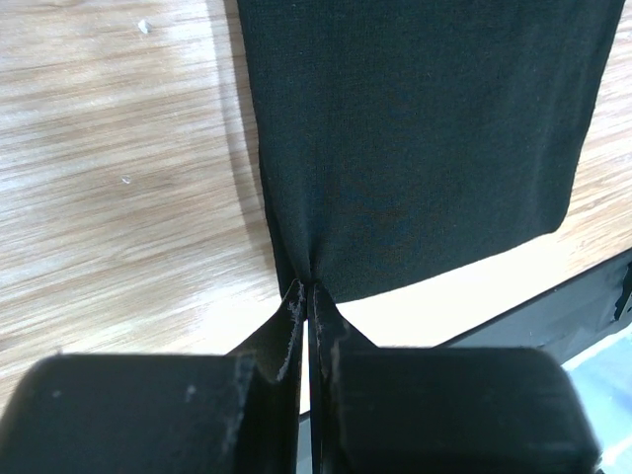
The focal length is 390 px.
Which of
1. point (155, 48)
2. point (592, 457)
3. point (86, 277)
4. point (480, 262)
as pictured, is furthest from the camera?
point (480, 262)

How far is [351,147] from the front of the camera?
0.135m

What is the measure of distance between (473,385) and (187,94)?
4.32 inches

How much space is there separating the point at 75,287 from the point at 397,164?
0.120m

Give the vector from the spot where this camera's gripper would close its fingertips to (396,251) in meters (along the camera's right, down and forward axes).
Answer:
(0.038, -0.013, 0.018)

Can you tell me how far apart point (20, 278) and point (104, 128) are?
2.11 inches

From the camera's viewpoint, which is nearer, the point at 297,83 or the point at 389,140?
the point at 297,83

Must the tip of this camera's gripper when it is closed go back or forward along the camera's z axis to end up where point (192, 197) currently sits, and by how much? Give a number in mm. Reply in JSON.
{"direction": "back", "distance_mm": 21}

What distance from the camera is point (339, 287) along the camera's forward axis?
16.2cm

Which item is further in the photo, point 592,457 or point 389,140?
point 389,140

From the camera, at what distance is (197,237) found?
0.136 m

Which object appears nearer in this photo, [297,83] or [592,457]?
[592,457]

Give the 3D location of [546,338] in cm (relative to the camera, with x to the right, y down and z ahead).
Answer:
(18.3, 7.9, 30.6)

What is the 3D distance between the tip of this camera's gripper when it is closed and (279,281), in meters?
0.013

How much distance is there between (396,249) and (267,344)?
9.6 cm

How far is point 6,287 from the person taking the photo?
116mm

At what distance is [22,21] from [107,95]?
0.022m

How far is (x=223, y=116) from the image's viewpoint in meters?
0.120

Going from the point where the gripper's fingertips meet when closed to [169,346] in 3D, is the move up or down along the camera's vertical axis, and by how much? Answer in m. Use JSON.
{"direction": "down", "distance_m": 0.024}

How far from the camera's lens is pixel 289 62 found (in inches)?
4.45

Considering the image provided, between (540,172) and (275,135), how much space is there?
14.7 centimetres

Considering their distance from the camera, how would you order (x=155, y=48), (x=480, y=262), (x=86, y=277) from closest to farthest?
(x=155, y=48) → (x=86, y=277) → (x=480, y=262)

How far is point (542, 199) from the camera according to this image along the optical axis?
0.208 m

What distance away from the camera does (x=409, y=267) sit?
178 mm

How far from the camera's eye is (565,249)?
261 millimetres

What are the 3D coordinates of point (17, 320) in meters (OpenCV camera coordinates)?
(-0.095, 0.026, 0.122)

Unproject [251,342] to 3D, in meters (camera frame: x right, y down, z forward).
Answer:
(-0.014, 0.023, 0.085)
